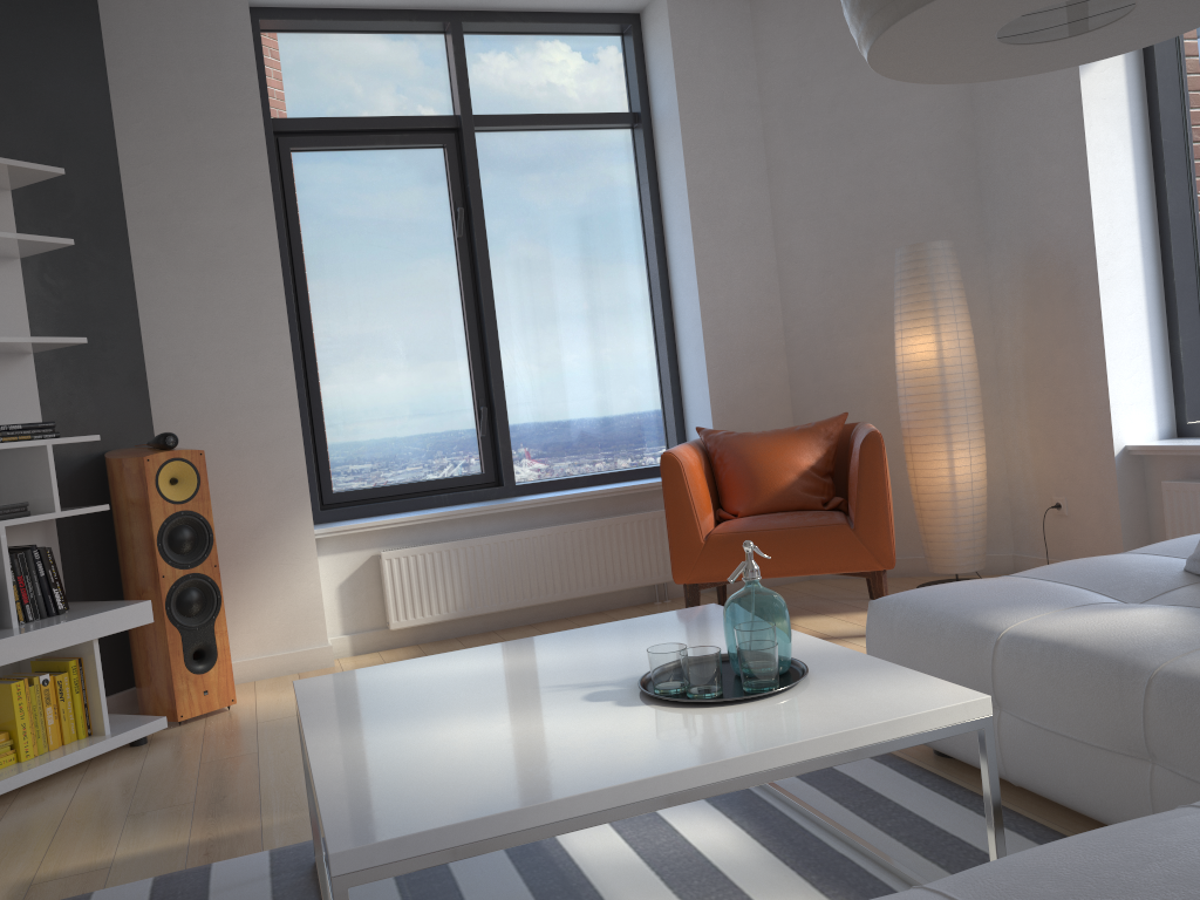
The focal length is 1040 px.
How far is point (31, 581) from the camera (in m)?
3.528
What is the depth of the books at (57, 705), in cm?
348.8
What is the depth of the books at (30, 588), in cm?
353.0
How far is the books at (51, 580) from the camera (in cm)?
358.5
